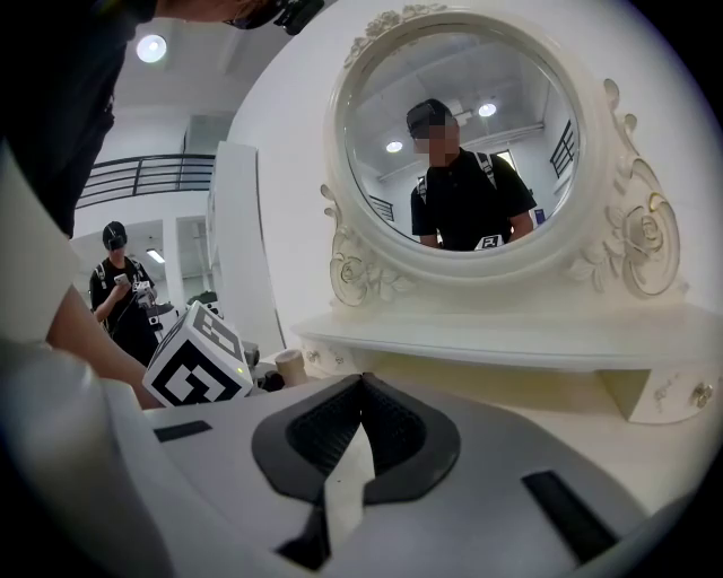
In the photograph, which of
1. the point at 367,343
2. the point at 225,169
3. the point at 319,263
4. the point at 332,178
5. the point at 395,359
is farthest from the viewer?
the point at 225,169

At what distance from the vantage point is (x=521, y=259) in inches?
6.59

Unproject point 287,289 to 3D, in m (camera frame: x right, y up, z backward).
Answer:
(-0.328, 0.003, -0.704)

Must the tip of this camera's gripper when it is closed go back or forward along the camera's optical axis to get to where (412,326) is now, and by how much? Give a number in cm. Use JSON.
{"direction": "forward", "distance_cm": 15.1}

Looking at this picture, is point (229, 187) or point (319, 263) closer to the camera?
point (319, 263)

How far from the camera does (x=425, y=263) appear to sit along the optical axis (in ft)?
0.833

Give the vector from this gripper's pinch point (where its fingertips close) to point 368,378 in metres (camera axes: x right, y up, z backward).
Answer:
(0.011, -0.004, 0.004)

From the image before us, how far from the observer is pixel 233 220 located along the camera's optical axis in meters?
0.734

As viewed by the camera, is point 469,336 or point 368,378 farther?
point 469,336

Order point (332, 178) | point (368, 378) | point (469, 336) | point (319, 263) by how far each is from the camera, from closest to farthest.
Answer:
point (368, 378) < point (469, 336) < point (332, 178) < point (319, 263)

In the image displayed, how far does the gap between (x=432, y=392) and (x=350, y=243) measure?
32.6 centimetres

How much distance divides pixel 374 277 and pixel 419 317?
0.119 m

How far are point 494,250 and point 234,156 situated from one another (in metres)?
1.285

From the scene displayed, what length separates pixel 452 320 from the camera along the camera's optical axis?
0.241 m

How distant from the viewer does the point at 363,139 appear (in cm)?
31.3

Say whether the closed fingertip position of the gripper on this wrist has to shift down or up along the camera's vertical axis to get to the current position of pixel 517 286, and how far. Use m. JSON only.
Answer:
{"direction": "up", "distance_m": 0.059}

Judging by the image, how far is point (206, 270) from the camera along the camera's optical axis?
3223mm

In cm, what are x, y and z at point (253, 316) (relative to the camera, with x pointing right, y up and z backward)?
(-57.2, -13.7, -80.0)

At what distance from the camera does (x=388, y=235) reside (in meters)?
0.289

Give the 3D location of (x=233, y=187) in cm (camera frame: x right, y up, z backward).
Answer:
(-71.3, 56.3, -72.2)

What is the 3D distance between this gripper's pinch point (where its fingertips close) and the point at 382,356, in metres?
0.195

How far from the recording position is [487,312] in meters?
0.214

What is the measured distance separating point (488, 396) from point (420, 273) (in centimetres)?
20.7

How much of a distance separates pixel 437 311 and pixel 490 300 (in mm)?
84

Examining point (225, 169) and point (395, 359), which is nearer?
point (395, 359)

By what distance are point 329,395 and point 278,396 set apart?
0.97 inches

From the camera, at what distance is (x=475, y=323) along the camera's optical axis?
21.5cm
